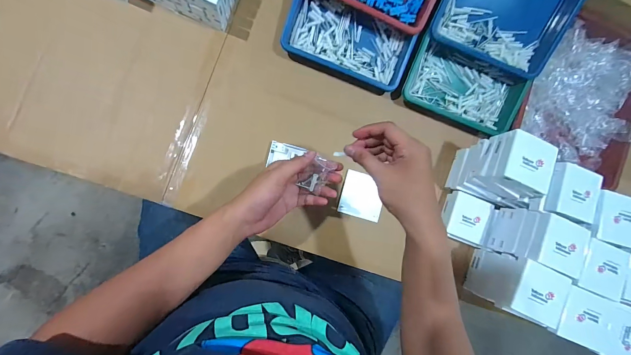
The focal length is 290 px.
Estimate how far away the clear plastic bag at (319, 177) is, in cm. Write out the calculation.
Opposite edges: (327, 160), (305, 190)
Actual size ≈ 5.6 cm
Size in the image = sqrt((327 - 305)^2 + (190 - 160)^2) = 37 px
Distance = focal length * actual size / size in the image = 290 * 5.6 / 37 = 43.9 cm
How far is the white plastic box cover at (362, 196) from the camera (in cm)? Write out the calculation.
Opposite edges: (367, 174), (356, 217)
Actual size ≈ 8.7 cm
Size in the image = sqrt((367 - 356)^2 + (217 - 174)^2) = 44 px
Distance = focal length * actual size / size in the image = 290 * 8.7 / 44 = 57.3 cm
